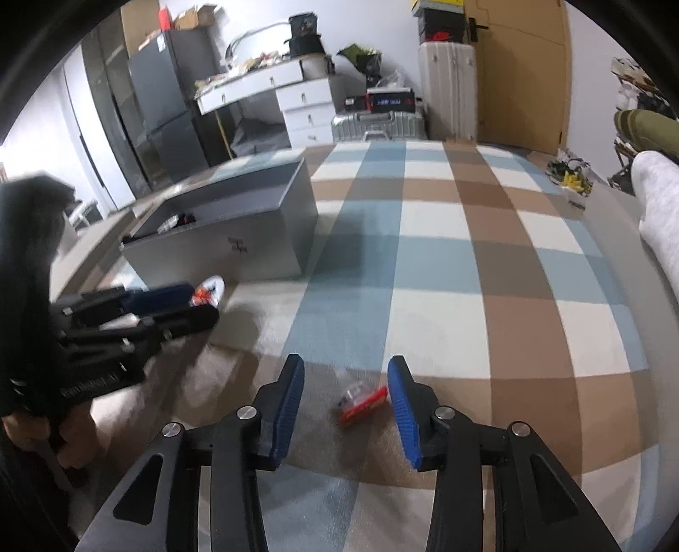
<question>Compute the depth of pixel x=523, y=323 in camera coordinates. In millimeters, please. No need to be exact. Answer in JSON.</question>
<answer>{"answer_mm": 145}</answer>
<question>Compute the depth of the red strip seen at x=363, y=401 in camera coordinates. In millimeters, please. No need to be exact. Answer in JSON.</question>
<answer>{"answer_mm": 123}</answer>
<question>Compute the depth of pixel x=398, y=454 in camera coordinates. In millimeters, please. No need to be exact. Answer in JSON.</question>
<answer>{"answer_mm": 110}</answer>
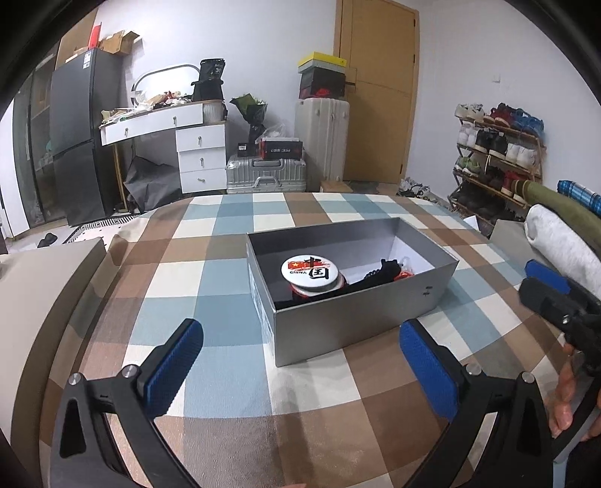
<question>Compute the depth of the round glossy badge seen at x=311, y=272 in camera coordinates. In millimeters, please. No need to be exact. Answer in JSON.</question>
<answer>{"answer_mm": 169}</answer>
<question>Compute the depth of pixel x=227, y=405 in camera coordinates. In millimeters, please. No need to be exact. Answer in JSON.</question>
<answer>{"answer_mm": 130}</answer>
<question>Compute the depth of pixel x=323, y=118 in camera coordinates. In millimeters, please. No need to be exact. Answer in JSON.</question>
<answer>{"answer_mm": 1301}</answer>
